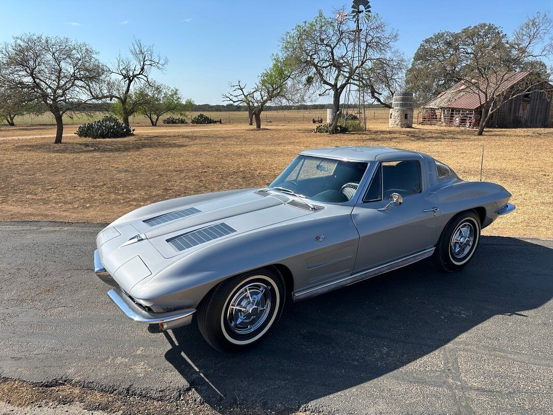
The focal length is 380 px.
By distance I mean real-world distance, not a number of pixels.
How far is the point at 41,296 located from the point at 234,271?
2.52 metres

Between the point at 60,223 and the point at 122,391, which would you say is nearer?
the point at 122,391

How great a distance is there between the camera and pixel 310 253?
126 inches

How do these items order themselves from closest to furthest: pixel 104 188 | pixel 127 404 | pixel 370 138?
pixel 127 404 < pixel 104 188 < pixel 370 138

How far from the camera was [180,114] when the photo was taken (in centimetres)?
5547

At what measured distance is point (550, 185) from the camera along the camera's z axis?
9.94m

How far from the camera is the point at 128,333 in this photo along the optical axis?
3363mm

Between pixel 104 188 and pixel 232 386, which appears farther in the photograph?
pixel 104 188

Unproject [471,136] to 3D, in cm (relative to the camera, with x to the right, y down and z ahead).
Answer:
(1408, -510, 2705)

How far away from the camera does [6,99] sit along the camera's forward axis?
20.2 metres

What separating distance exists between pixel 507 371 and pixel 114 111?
158 feet

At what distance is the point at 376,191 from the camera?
3.95 m

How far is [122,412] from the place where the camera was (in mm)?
2480

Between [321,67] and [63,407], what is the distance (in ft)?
99.4

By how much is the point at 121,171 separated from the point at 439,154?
1393 cm

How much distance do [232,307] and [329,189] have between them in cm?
172

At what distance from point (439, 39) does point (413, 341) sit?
62419 millimetres

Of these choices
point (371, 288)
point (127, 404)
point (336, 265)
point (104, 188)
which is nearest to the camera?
point (127, 404)

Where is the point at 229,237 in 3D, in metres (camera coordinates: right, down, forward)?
(-0.39, 0.25, 3.09)

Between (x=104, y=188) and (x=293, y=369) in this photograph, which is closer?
(x=293, y=369)

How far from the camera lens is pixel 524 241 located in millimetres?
5598

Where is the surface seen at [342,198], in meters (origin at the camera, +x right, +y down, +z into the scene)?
(0.67, -0.09, 3.84)

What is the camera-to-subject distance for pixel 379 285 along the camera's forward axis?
4.28 meters
